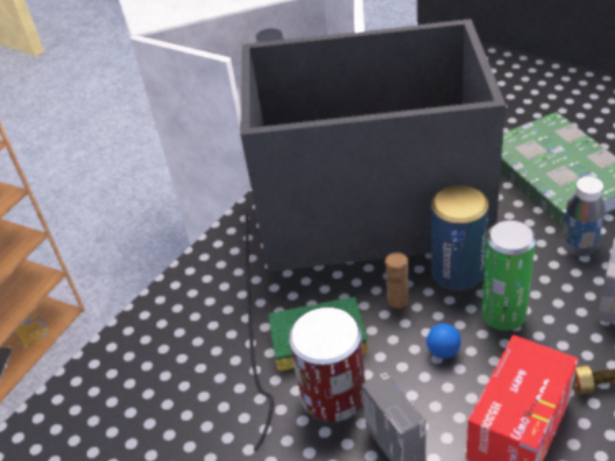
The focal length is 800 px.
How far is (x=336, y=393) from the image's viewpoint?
2.728 ft

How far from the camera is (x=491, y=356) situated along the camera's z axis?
910 millimetres

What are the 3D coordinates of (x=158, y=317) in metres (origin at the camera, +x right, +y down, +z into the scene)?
(-0.186, 0.109, 1.014)

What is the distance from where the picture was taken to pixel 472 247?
0.938 meters

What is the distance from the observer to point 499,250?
85.1 centimetres

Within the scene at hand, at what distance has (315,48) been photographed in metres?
1.048

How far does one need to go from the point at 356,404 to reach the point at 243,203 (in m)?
0.400

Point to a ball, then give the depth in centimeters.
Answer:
(443, 341), 89.0 centimeters

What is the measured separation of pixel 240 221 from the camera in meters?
1.131

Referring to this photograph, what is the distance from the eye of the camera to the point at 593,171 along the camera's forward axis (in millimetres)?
1087

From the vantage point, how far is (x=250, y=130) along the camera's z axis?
908mm

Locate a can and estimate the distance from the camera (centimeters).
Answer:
[458, 236], 92.3 centimeters

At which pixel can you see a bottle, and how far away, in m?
[584,218], 0.967 m

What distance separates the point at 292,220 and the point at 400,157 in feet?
0.516

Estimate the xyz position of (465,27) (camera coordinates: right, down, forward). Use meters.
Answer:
(0.204, -0.261, 1.029)

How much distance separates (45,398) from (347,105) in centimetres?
54.0

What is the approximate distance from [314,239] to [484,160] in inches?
9.23
